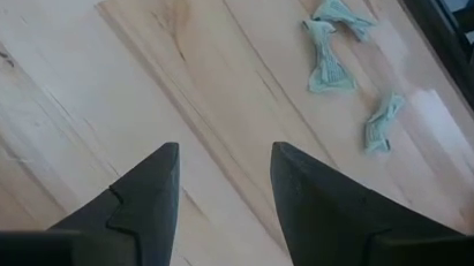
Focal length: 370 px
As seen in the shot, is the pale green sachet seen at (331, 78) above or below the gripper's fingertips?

above

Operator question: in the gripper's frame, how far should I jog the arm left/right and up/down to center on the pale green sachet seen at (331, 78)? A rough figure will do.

88 mm right, then 27 mm down

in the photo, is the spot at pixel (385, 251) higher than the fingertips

no

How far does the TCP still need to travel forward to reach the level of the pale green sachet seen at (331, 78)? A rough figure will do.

152 mm

